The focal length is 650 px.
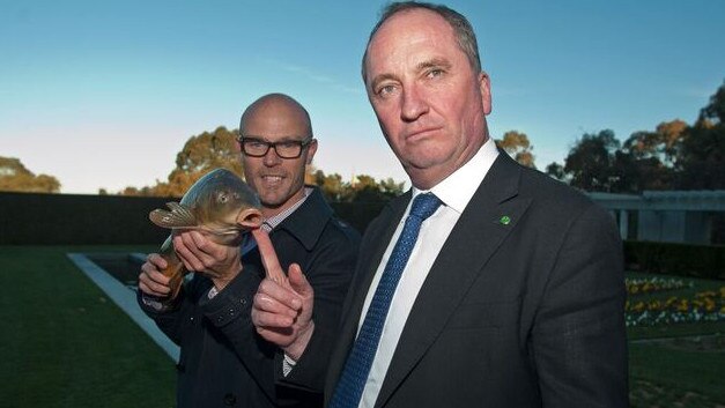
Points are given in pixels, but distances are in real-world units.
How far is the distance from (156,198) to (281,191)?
108 feet

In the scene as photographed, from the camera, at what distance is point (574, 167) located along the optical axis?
176 ft

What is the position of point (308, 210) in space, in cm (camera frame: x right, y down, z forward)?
(-25, 3, 296)

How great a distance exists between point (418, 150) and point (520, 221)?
16.1 inches

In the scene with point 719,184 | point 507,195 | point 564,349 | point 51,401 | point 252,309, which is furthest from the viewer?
point 719,184

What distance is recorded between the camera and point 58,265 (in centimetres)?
1944

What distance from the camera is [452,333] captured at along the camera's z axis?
5.69 feet

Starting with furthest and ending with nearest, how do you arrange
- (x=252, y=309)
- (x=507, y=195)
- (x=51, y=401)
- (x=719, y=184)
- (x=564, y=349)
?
(x=719, y=184)
(x=51, y=401)
(x=252, y=309)
(x=507, y=195)
(x=564, y=349)

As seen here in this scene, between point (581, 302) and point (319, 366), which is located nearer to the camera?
point (581, 302)

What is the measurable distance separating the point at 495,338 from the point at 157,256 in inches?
57.4

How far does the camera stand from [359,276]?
2332 millimetres

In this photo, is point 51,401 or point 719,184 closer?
point 51,401

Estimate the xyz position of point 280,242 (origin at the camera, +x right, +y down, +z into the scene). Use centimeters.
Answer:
(-36, 17, 286)

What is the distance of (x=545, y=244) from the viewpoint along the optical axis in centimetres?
170

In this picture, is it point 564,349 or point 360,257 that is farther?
point 360,257

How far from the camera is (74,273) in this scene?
17125 millimetres

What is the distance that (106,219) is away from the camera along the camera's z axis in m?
32.7

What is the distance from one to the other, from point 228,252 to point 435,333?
842mm

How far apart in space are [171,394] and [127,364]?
1312 millimetres

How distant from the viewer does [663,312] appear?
40.7 feet

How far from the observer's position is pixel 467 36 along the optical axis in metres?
2.05

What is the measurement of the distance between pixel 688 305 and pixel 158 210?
1393 cm

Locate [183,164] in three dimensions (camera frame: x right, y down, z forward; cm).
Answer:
(-1374, -301, 4994)
